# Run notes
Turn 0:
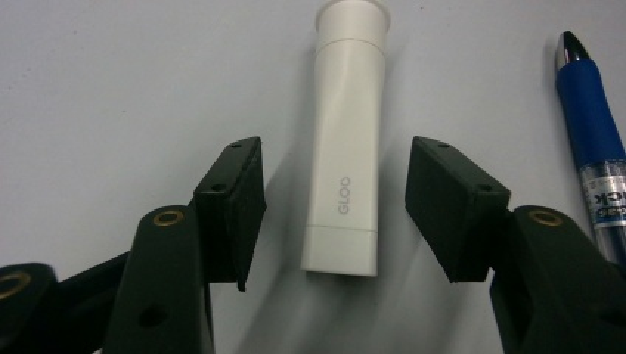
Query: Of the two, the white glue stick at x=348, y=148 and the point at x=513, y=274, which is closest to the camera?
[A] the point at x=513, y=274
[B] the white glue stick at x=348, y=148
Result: A
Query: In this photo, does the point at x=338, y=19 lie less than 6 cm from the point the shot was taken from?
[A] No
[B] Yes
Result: A
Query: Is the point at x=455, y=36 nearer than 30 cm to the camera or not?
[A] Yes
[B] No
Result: A
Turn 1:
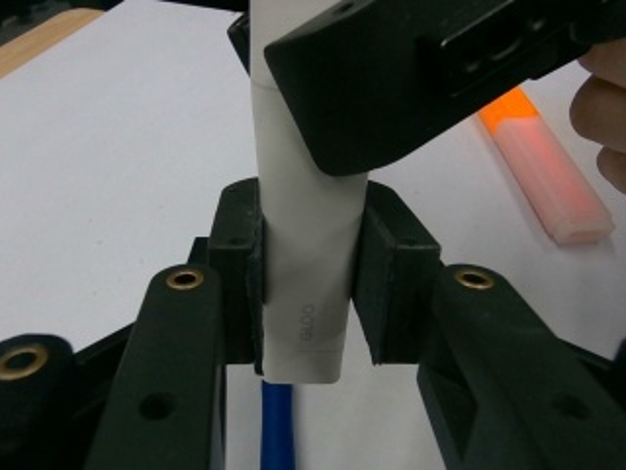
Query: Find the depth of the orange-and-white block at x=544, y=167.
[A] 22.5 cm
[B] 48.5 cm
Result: A
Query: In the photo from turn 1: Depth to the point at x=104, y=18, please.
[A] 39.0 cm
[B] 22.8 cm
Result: A
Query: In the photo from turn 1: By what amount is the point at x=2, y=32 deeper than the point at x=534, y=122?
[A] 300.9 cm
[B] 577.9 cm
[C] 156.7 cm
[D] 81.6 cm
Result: C
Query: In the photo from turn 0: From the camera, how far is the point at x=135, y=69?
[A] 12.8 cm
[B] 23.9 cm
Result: A
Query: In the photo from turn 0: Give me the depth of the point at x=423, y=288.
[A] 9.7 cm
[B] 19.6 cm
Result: A
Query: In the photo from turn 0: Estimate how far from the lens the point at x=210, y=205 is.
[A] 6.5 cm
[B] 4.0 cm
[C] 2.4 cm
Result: A
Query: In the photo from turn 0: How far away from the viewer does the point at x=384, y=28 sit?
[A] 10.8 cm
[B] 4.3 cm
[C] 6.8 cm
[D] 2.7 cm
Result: A
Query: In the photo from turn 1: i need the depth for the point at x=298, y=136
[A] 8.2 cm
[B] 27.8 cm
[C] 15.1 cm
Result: A
